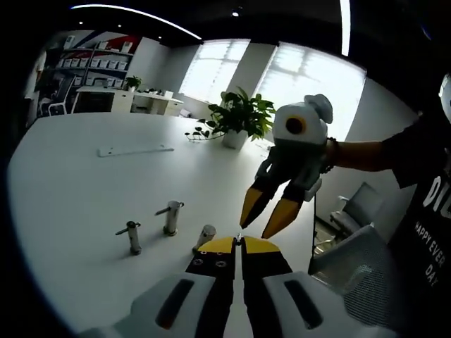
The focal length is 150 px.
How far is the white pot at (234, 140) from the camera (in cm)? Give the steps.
Actual size ≈ 13.6 cm
Edge pixels: (223, 140), (246, 140)
Apparent size = 246 − 223 = 23 px
Depth = focal length × actual size ÷ apparent size = 150 × 13.6 ÷ 23 = 88.7 cm
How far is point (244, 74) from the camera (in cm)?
254.4
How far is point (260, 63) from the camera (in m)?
2.333
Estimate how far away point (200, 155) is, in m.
0.593
